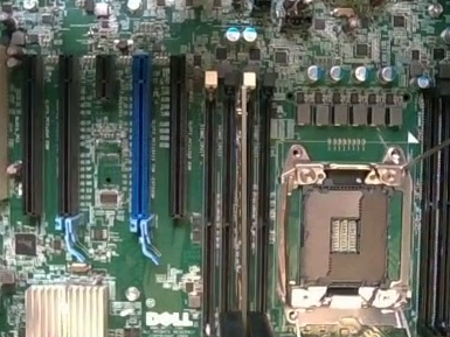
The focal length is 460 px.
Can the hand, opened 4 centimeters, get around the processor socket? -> no
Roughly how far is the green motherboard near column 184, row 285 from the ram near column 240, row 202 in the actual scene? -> ~5.8 centimeters
